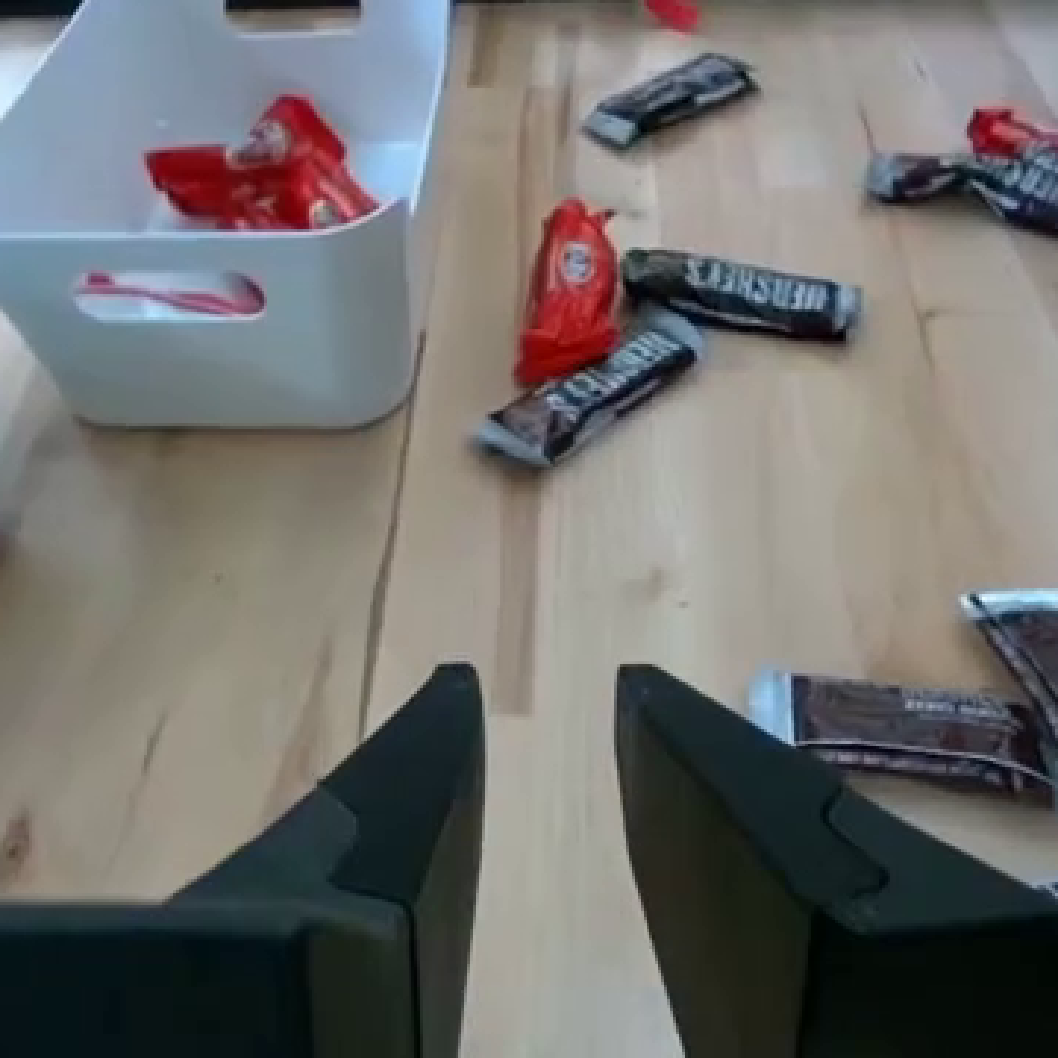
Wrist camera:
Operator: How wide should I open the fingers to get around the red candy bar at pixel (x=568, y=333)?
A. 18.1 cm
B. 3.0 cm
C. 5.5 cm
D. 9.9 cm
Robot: B
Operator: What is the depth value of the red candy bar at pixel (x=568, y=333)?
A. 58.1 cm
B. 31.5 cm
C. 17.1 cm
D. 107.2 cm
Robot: B
